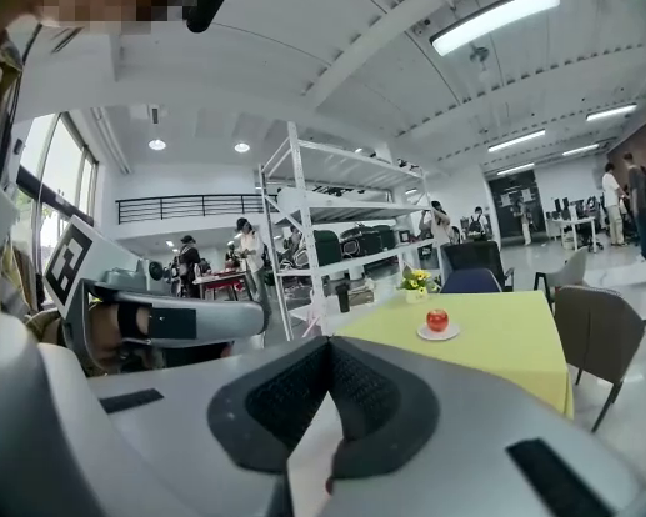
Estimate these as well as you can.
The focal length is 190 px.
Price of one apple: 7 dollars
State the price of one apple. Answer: 7 dollars
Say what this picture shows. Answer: A wide-angle view past a gripper's dark jaws shows a large indoor workspace with a yellow-covered table, white metal shelving and several people in the background.
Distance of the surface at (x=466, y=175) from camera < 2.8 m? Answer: nope
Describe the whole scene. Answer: The photo looks out over a gripper into a bright, high-ceilinged room with long ceiling lights and tall windows on the left. A table with a yellow cover holds a red apple on a white plate and a pot of yellow flowers, with chairs around it. Behind it are white metal shelves, and people stand in the background on both sides.
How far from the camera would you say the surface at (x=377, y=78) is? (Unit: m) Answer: 1.56
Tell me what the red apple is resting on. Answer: The apple is on a white plate.
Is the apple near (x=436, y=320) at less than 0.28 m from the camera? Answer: nope
